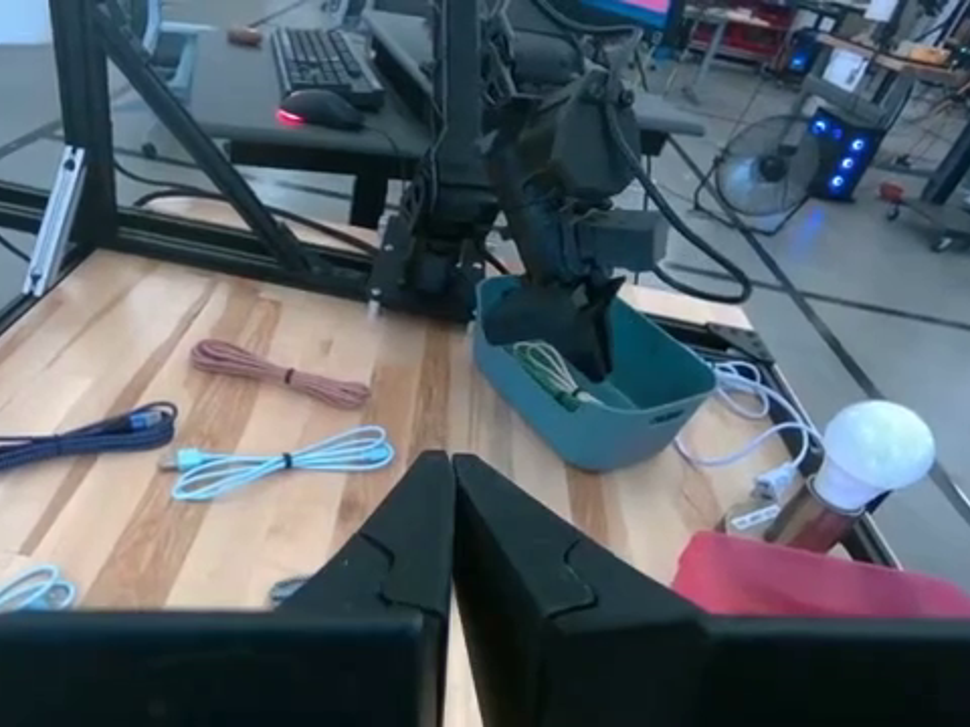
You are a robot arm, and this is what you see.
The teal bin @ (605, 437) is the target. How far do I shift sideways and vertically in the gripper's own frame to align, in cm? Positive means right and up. (15.8, -17.8)
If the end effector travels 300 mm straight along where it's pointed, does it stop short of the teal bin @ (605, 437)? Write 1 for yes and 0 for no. 1
